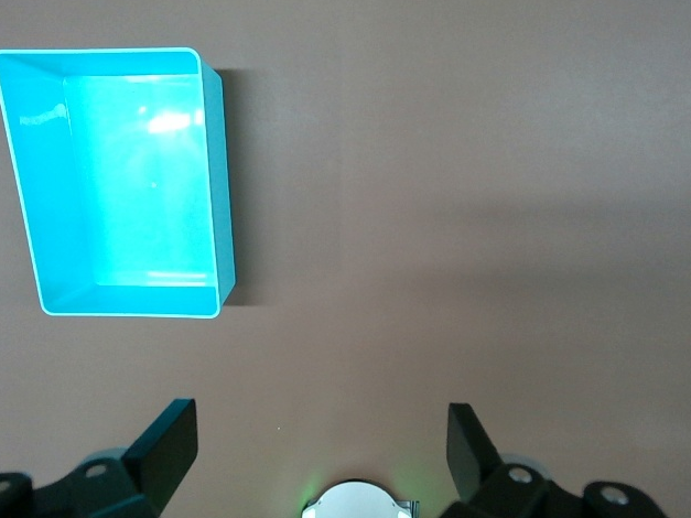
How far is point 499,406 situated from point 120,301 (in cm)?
59.3

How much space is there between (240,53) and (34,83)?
0.876ft

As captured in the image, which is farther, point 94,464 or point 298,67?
point 298,67

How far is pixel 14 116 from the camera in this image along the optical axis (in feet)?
1.74

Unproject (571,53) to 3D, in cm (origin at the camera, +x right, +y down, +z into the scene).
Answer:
(29.1, -26.5, 54.7)

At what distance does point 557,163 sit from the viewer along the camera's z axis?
58.0cm

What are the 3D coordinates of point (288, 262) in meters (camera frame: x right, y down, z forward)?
(-0.084, 0.006, 0.631)

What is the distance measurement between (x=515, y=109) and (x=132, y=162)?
0.53 meters

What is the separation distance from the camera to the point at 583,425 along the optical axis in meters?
0.67

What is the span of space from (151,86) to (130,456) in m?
0.59

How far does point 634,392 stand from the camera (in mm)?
656

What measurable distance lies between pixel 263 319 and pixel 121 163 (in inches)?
11.91

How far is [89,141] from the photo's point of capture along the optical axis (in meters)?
0.60

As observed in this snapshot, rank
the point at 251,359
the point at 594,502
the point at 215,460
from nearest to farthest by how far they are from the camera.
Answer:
the point at 594,502 < the point at 251,359 < the point at 215,460

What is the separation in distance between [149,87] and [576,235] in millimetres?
629

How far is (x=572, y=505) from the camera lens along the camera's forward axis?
3.93 inches

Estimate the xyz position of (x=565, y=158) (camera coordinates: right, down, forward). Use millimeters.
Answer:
(301, -137, 578)

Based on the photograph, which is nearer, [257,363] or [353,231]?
[353,231]

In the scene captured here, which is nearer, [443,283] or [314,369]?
[443,283]

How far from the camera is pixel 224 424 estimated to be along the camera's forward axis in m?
0.70

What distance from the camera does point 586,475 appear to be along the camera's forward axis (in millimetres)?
695

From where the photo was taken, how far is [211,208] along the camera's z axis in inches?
20.75

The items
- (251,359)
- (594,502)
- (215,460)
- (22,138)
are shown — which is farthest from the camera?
(215,460)
